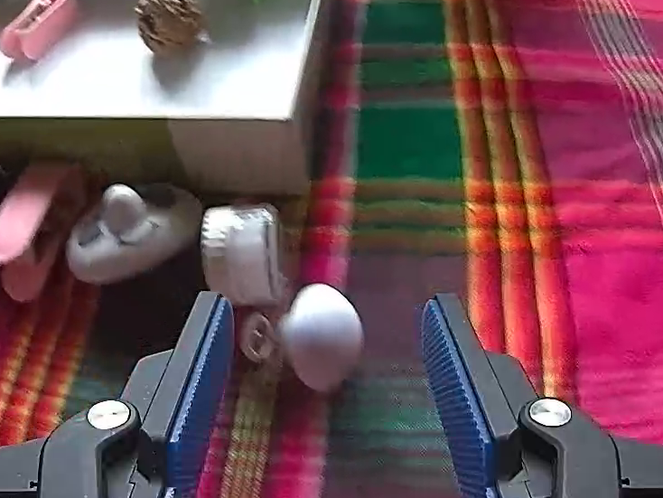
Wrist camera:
Query: Reading the photo right to left like a line of Arabic text, do you come to the pink clip before or after the photo's centre?
Result: After.
Query: Which side of the pink clip do I nudge, left or right, so it ends up farther from the middle of the image?
Result: Right.
Query: Could the gripper sweep through the whole left half of the photo and hit the white duck toy?
Result: Yes.
Query: If you stood opposite the camera facing the lens, which side is the shallow green-sided box at (74,140) on, right or left?
Result: Right.
Query: If the two vertical halves of the frame changed places, would the part of the shallow green-sided box at (74,140) be found to the left of the centre line?
Result: No.
